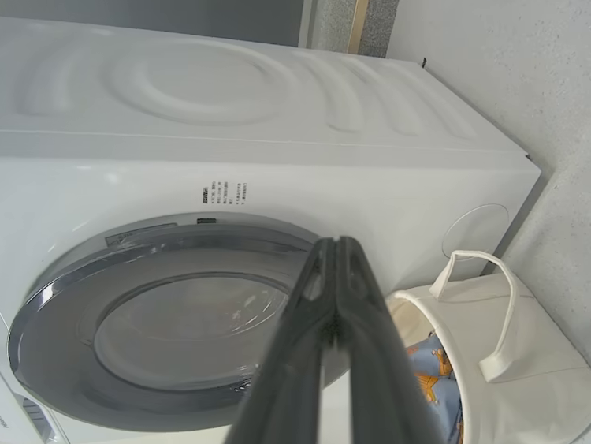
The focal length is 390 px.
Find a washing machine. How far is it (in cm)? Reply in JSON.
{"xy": [98, 176], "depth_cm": 38.8}
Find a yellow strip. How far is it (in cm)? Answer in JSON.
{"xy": [361, 16], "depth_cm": 93.6}
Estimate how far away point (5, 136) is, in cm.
37.4
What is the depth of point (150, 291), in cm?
48.8
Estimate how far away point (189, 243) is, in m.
0.424
